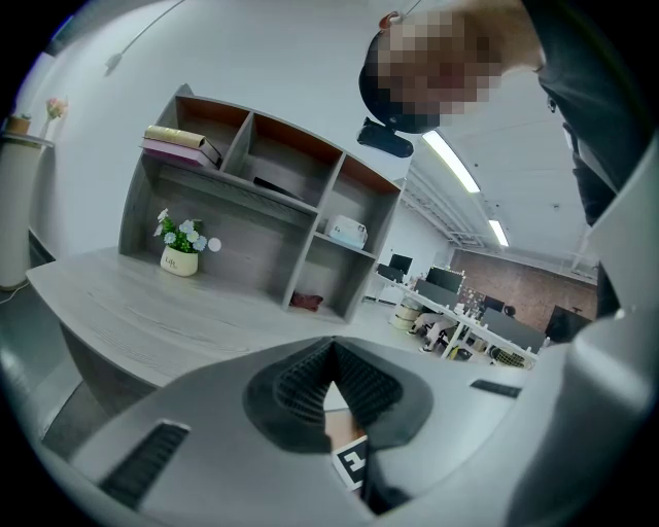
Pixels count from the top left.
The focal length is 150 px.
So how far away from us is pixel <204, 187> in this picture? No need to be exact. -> 398 mm
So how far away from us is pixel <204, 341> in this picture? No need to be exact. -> 221 mm
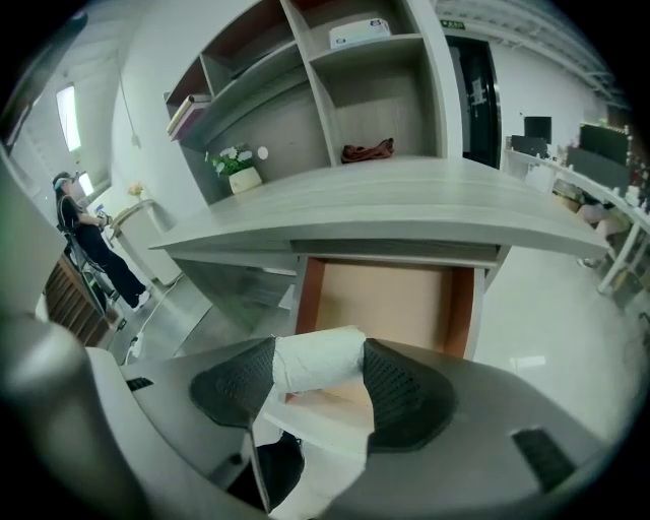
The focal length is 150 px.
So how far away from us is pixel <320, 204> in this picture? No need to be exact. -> 109 mm
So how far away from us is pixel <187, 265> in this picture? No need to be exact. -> 498 mm
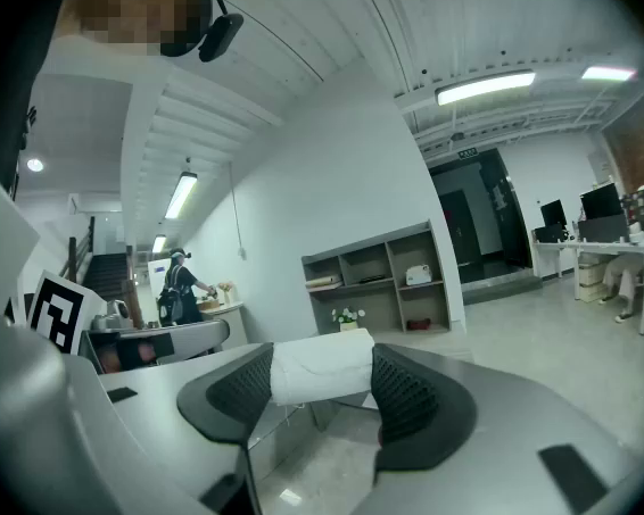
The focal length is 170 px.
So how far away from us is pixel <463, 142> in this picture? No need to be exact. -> 1926 mm
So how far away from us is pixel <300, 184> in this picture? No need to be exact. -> 1302 mm
